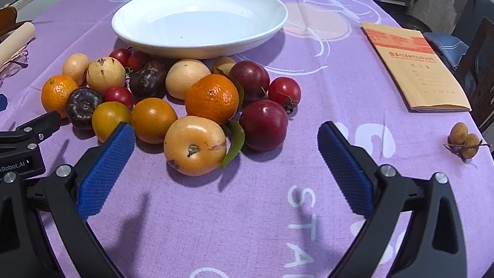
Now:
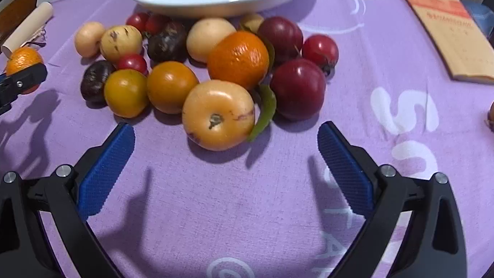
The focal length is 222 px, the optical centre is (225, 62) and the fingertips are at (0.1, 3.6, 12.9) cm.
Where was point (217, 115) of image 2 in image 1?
[194, 145]
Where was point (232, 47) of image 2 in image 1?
[207, 88]
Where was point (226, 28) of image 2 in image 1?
[202, 70]
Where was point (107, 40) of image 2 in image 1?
[94, 72]
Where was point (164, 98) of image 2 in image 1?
[147, 129]
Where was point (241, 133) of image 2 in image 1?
[214, 161]
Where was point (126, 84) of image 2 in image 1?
[112, 115]
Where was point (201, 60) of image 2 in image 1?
[179, 97]
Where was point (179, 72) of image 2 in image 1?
[161, 107]
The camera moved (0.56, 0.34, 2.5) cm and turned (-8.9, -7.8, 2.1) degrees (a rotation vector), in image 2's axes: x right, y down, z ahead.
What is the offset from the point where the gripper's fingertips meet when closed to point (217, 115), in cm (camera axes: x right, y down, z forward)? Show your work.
Match in image 1: (194, 145)
Lens distortion: too large to triangulate
Depth by eye: about 12.6 cm
Right of the camera = (x - centre x) * depth / focal length = (217 - 225) * 12.6 / 222 = -0.5 cm
Down from the camera = (y - centre y) * depth / focal length = (115 - 62) * 12.6 / 222 = 3.0 cm
Offset = (right, down, depth) - fingertips = (-0.5, 3.0, 12.6) - (0.1, 3.6, 12.9) = (-0.6, -0.6, -0.3) cm
Between the fingers? yes
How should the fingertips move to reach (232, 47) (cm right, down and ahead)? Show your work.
Match in image 1: (207, 88)
Lens distortion: small
Without the rotation = (207, 88) rotated by (8.9, 7.8, -2.1) degrees = (238, 53)
Shift in x = 238 - 232 = 6 px, too small to triangulate
Depth by eye: about 15.2 cm
Right of the camera = (x - centre x) * depth / focal length = (232 - 225) * 15.2 / 222 = 0.5 cm
Down from the camera = (y - centre y) * depth / focal length = (47 - 62) * 15.2 / 222 = -1.0 cm
Offset = (right, down, depth) - fingertips = (0.5, -1.0, 15.2) - (0.1, 3.6, 12.9) = (0.4, -4.6, 2.3) cm
Between the fingers? no
